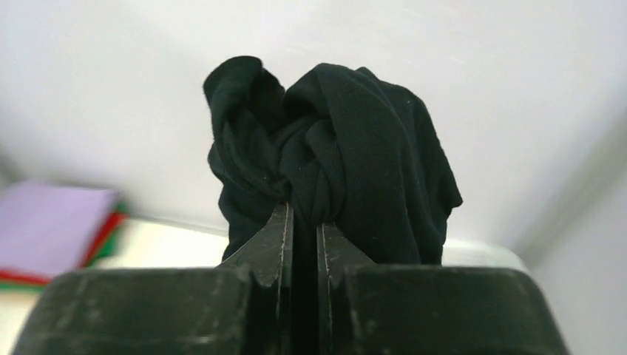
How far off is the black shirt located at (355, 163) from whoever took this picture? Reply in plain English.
The picture puts the black shirt located at (355, 163) at a depth of 4.4 inches.
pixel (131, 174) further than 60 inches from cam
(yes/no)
no
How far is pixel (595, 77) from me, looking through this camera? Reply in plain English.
The camera sees pixel (595, 77) at a depth of 15.2 inches.
